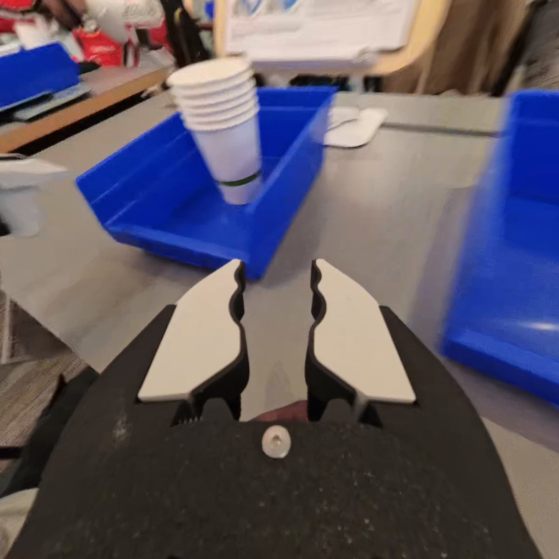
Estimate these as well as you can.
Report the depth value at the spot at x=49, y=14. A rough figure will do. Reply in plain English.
About 0.81 m from the camera.
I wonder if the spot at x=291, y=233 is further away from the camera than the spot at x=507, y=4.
no
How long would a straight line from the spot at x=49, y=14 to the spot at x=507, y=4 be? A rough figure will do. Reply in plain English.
About 1.89 m, straight-line.
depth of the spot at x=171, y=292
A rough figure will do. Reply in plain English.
Close to 0.27 m.
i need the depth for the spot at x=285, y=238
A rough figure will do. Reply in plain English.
0.31 m.
